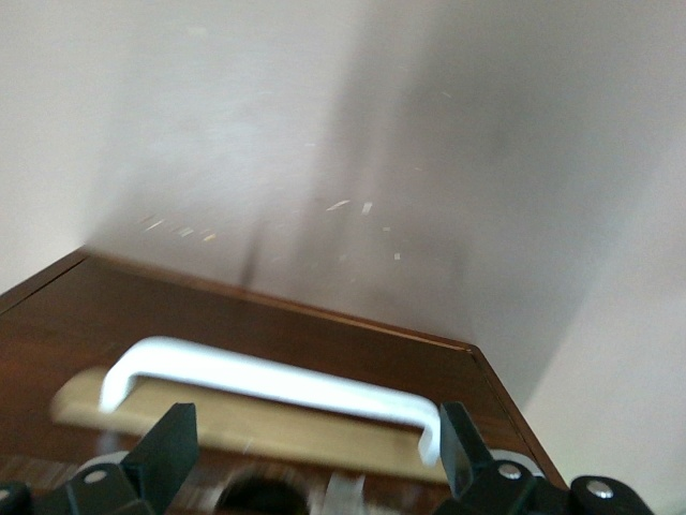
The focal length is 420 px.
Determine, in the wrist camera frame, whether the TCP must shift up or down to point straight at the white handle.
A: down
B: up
B
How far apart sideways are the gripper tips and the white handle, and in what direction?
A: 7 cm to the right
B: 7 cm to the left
B
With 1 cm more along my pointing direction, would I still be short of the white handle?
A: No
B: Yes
B
